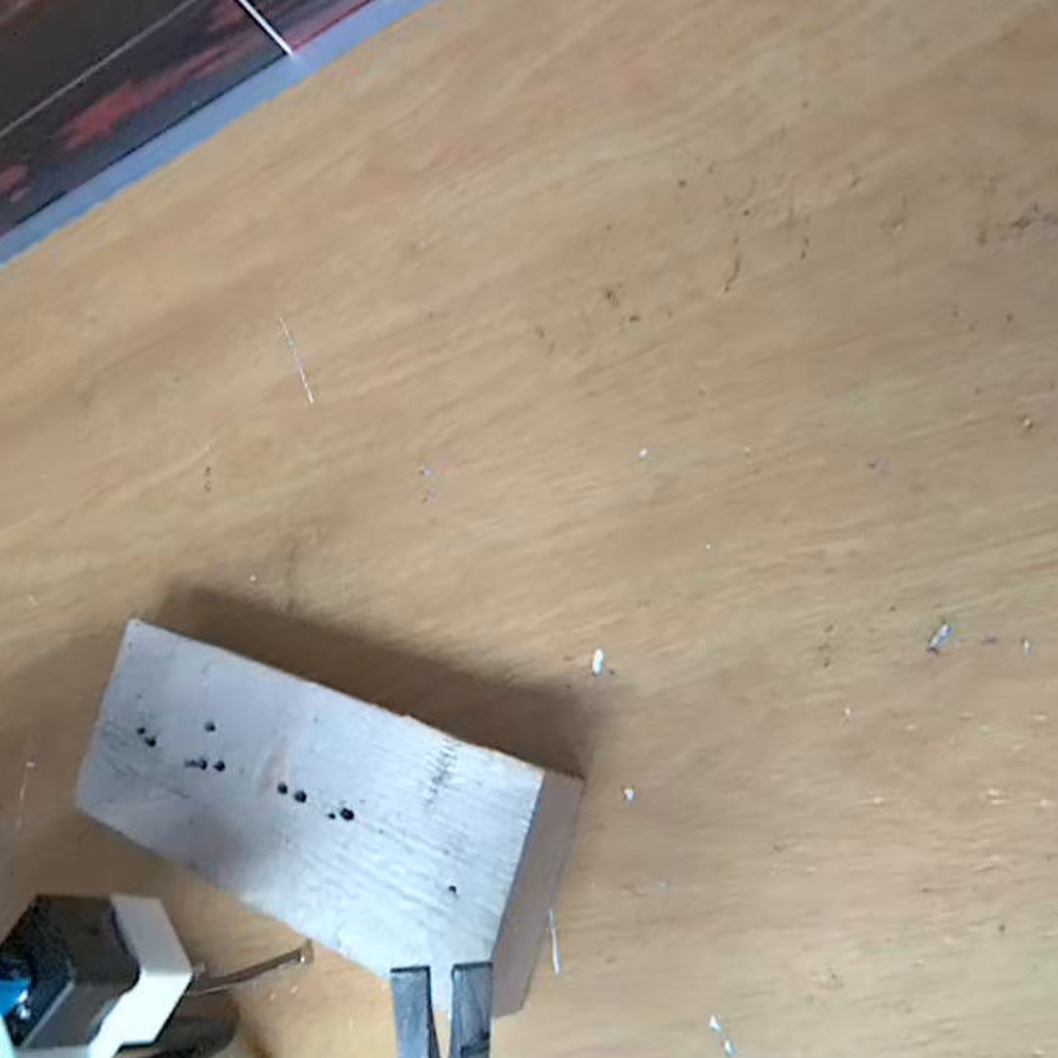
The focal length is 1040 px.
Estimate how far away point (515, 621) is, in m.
0.396
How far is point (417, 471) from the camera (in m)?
0.432
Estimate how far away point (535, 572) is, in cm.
39.6
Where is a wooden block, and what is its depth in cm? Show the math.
Pixel: (377, 830)
Endpoints: (287, 922), (366, 705)
Span in the image = sqrt((366 - 287)^2 + (922 - 705)^2) = 231 px
True span ≈ 7.8 cm
Depth = focal length * true span / span in the image = 1040 * 7.8 / 231 = 35.1 cm
